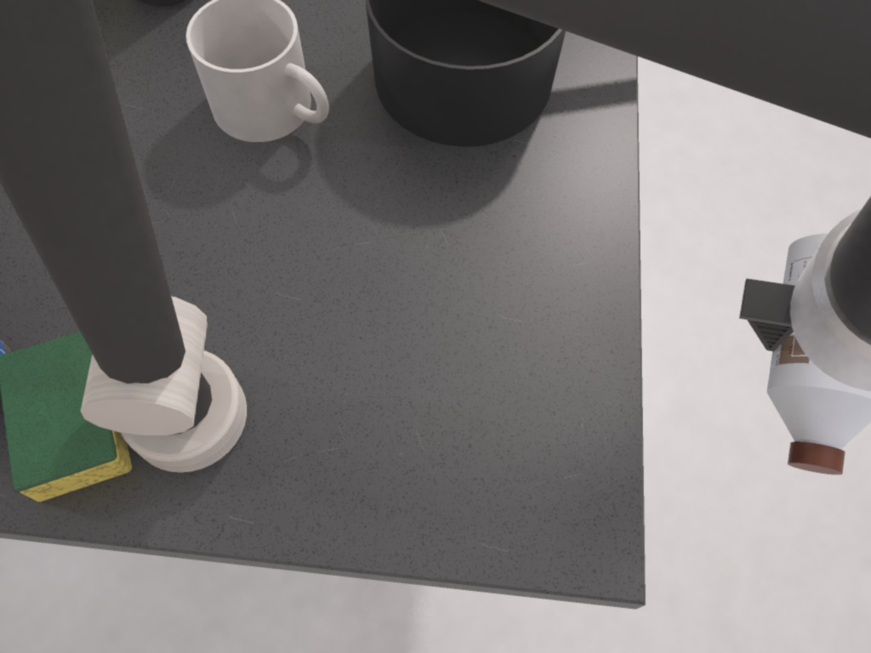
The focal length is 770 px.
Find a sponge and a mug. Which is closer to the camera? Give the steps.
Sponge: pixel (54, 421), depth ≈ 52.4 cm
Mug: pixel (258, 90), depth ≈ 62.2 cm
Compare the depths: 52.4 < 62.2
Answer: sponge
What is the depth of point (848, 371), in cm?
36.2
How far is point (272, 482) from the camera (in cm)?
54.3
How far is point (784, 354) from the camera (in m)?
0.47
